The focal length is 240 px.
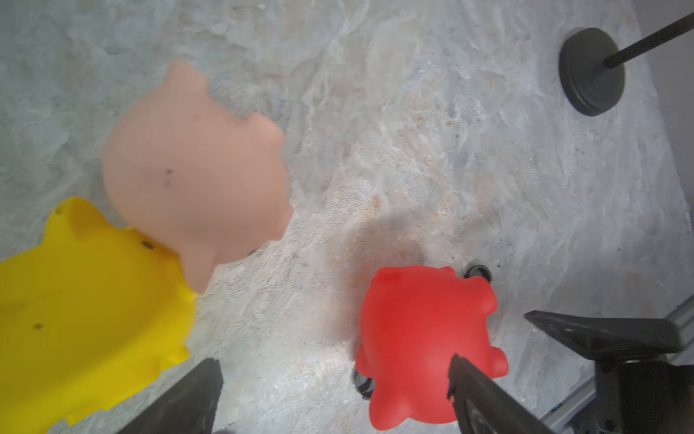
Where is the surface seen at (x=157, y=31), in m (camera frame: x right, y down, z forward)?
(-0.155, -0.158, 0.209)

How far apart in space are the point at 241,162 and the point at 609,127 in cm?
53.8

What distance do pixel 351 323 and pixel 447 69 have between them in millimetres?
297

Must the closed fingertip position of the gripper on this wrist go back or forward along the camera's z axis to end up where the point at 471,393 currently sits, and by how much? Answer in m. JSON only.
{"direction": "back", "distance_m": 0.017}

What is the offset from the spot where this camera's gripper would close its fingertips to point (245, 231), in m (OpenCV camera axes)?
(-0.057, -0.047, 0.056)

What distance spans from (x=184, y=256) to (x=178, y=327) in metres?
0.04

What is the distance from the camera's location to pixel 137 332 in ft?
0.41

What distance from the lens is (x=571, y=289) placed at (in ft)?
1.09

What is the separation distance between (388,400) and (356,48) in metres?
0.31

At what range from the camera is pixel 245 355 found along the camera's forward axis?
0.22 metres

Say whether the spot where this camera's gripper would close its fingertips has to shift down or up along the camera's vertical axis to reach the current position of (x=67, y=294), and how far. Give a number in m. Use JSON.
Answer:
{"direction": "up", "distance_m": 0.021}

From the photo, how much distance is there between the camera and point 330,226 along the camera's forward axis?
0.802 ft

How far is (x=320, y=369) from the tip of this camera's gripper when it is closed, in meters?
0.16

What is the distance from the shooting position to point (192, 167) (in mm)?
132

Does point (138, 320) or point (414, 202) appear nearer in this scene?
point (138, 320)

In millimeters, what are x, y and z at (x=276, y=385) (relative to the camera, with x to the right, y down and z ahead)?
(-57, 138, 225)

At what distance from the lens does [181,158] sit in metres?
0.13

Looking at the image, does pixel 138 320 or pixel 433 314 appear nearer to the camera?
pixel 138 320

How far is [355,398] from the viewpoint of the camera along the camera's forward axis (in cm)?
24.4

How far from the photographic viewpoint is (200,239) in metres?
0.14

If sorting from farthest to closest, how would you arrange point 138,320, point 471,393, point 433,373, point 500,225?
point 500,225
point 433,373
point 138,320
point 471,393

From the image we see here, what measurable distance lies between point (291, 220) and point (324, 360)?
132 mm

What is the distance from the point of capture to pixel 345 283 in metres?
0.25

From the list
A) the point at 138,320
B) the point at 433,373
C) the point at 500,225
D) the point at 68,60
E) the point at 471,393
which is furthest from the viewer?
the point at 500,225

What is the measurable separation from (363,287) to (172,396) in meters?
0.20

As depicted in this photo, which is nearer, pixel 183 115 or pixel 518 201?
pixel 183 115

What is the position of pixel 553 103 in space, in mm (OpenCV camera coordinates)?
(302, -162, 340)
